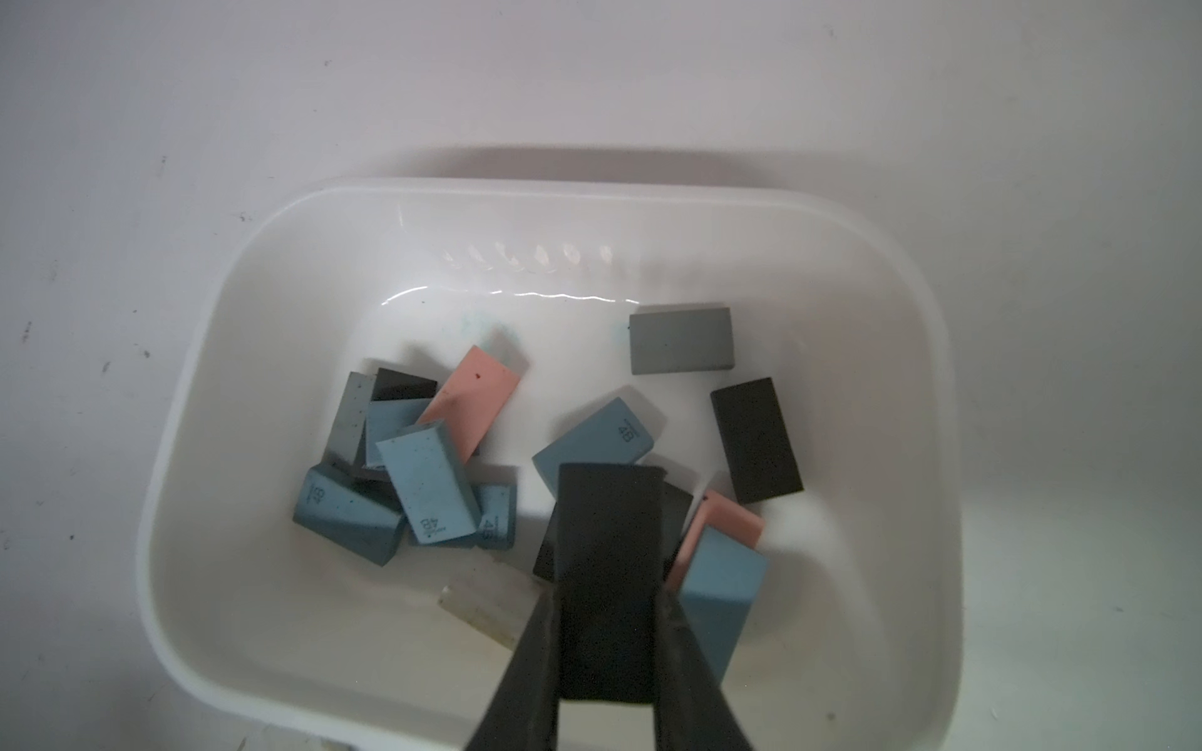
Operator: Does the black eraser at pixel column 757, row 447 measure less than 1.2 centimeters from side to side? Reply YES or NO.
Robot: NO
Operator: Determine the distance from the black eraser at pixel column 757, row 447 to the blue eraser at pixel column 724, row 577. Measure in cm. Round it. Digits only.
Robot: 5
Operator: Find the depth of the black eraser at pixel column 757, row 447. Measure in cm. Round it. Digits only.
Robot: 18
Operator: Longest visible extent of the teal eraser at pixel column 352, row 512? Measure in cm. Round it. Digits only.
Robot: 5
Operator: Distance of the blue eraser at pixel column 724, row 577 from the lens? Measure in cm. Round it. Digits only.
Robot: 16
